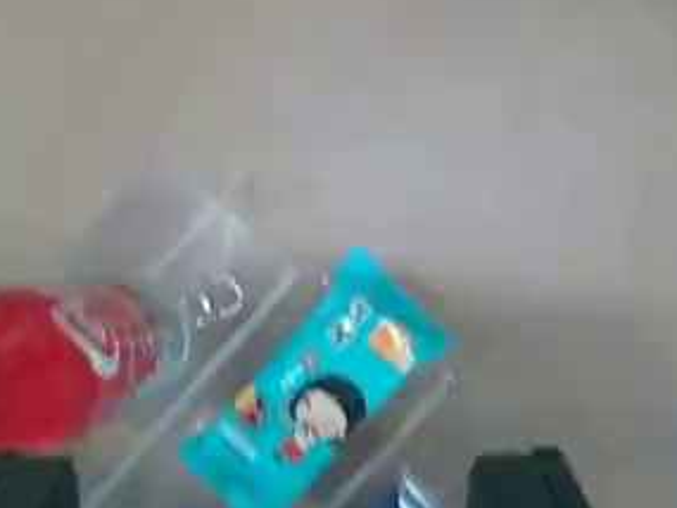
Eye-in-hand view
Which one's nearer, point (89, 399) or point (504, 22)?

Point (89, 399)

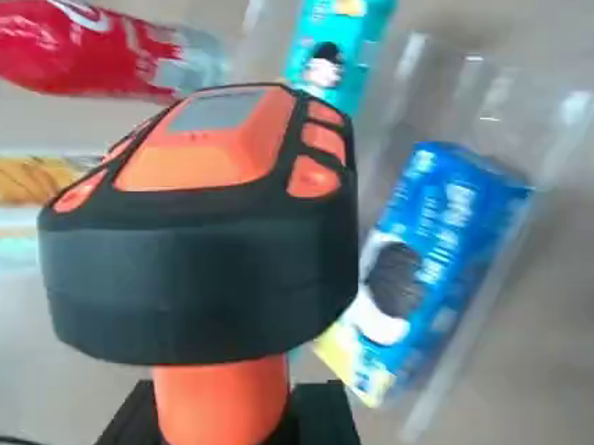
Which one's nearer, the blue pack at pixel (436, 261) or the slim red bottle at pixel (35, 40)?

The slim red bottle

